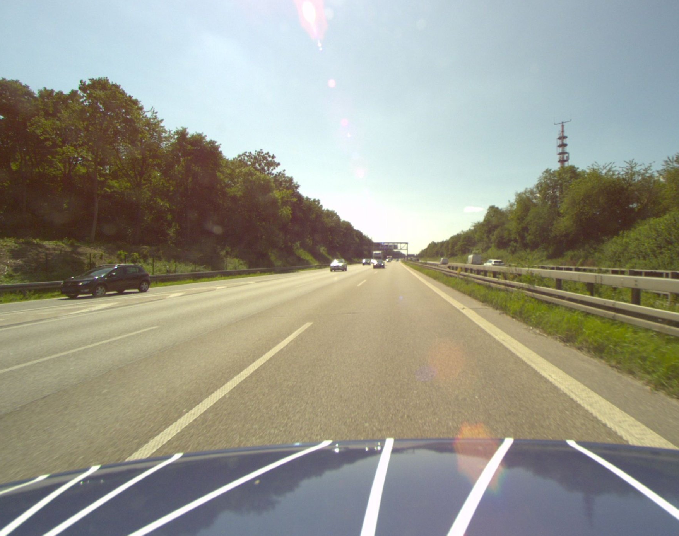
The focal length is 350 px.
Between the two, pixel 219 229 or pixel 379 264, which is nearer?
pixel 379 264

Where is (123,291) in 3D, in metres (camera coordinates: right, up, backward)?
(-11.05, -1.23, -20.48)

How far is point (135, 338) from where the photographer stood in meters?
8.66

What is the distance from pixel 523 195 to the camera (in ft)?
229

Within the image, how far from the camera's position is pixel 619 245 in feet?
123

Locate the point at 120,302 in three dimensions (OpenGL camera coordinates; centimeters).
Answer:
(-932, -150, -1708)

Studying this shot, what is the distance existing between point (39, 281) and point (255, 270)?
19617mm

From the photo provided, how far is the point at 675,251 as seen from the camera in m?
28.1

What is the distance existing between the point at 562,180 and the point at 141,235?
2549 inches

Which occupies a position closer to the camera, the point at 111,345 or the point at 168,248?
the point at 111,345

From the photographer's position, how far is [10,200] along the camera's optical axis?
46.3 meters

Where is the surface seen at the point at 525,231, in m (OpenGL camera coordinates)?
(41.83, 8.09, -72.95)

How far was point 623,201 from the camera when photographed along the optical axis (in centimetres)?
4362

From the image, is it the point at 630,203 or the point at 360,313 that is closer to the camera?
the point at 360,313

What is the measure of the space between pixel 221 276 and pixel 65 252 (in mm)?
10826

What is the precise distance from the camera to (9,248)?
86.3ft

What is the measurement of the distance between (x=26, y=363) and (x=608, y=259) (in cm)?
5036

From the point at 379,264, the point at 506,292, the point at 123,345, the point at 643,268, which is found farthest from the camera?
the point at 379,264

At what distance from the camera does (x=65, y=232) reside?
41451 mm

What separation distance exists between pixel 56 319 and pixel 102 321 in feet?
6.37

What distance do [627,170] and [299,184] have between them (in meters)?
60.0

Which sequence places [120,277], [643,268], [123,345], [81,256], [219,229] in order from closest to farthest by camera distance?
[123,345], [120,277], [81,256], [643,268], [219,229]

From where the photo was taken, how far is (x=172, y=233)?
51822 millimetres
